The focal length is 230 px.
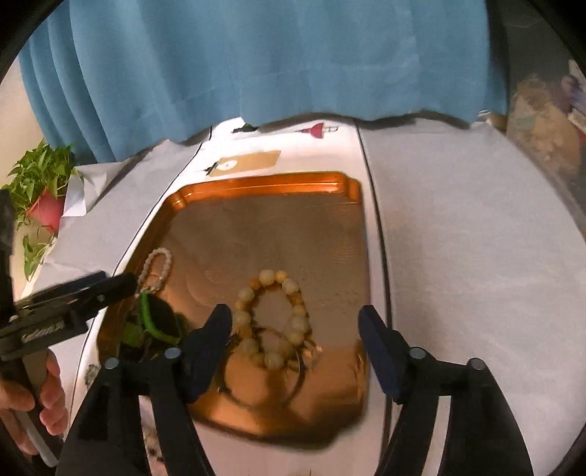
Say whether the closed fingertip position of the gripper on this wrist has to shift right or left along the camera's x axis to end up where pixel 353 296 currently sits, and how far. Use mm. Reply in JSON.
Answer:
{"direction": "right", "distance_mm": 44}

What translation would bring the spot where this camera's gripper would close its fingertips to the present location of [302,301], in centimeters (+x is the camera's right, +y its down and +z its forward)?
(0.5, 0.3, 3.5)

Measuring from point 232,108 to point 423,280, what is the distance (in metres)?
0.480

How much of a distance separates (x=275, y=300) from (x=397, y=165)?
224 millimetres

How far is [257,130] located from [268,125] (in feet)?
0.091

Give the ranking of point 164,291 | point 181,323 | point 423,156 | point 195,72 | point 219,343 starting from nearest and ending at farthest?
point 219,343 → point 181,323 → point 164,291 → point 423,156 → point 195,72

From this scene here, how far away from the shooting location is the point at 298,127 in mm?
382

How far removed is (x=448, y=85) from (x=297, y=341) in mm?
454

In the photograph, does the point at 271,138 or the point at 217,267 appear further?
the point at 271,138

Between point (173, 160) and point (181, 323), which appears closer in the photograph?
point (181, 323)

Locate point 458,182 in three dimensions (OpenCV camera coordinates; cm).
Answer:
(20.4, -8.1, 21.8)

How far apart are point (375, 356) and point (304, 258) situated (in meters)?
0.121

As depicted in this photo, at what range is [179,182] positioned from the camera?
341mm

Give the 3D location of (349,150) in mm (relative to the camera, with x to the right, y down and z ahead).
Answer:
(80, -140, 297)

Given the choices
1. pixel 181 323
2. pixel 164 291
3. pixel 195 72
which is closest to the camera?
pixel 181 323

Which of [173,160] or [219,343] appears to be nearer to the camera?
[219,343]

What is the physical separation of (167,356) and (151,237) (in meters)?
0.225

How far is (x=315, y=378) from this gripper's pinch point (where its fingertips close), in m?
0.050

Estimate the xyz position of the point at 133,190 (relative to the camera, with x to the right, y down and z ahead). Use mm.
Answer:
(-345, -123, 382)

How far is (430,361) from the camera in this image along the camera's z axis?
65 mm

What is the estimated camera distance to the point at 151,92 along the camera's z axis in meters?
0.347

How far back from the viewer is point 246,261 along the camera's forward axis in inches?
8.07

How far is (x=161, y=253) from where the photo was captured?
0.234m

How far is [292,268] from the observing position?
0.627ft

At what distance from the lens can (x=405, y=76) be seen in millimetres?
238

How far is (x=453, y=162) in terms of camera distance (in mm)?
246

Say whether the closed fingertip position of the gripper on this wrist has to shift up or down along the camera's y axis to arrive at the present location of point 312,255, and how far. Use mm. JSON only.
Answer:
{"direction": "up", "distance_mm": 30}
